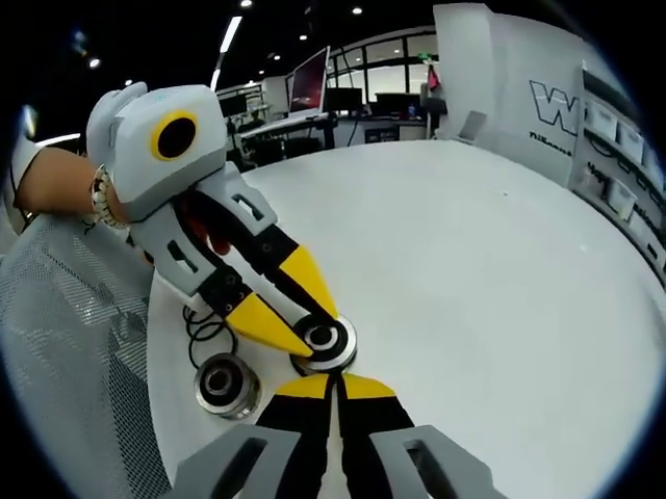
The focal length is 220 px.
By my estimate, the spot at pixel (391, 88) is 101.3 inches from the camera.
By my estimate, the spot at pixel (435, 322) is 5.8 inches from the camera.
By my estimate, the spot at pixel (475, 259) is 7.7 inches from the camera.
By my estimate, the spot at pixel (510, 343) is 4.8 inches from the camera.
By my estimate, the spot at pixel (463, 351) is 4.9 inches from the camera.
By my estimate, the spot at pixel (518, 238) is 8.7 inches from the camera.
